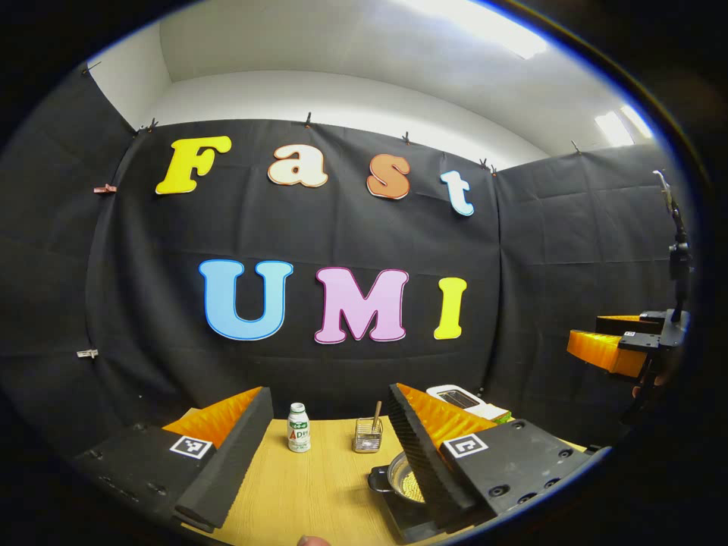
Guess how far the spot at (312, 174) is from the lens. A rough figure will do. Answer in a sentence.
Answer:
The distance between the camera and the spot at (312, 174) comes out to 863 mm.
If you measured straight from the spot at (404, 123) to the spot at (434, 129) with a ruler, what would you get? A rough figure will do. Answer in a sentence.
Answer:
The real-world distance between the spot at (404, 123) and the spot at (434, 129) is approximately 201 mm.
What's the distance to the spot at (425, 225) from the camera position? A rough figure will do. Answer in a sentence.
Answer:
The spot at (425, 225) appears at a camera distance of 999 mm.
